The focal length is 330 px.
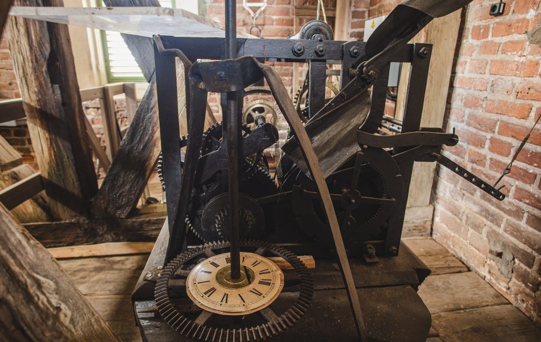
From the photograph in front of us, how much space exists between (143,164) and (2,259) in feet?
5.24

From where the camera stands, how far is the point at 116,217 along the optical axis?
2118mm

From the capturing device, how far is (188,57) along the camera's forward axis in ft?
3.86

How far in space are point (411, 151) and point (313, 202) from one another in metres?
0.44

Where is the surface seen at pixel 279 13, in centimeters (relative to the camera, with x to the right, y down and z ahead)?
(10, -165, 343)

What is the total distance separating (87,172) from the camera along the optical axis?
204 centimetres

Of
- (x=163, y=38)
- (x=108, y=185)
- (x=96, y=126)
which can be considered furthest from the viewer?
(x=96, y=126)

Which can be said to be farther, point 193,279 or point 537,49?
point 537,49

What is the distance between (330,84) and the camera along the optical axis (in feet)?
6.44

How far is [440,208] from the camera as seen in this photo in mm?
2294

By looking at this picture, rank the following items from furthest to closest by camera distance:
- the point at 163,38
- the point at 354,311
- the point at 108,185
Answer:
the point at 108,185
the point at 163,38
the point at 354,311

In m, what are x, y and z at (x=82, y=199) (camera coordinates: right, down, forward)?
(-1.17, 0.18, 2.04)

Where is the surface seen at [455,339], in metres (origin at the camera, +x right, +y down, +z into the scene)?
(0.88, 0.80, 1.56)

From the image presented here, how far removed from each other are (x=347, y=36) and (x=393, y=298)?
285 centimetres

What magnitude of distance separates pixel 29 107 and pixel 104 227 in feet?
2.70

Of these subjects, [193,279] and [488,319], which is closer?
[193,279]

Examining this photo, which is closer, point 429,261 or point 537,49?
point 537,49

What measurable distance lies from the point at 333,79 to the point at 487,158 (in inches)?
79.6

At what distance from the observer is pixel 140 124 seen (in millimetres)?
2045

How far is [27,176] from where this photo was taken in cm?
203

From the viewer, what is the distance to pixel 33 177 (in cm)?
191

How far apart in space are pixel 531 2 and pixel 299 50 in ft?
4.05

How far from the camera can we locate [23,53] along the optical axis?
1735 mm
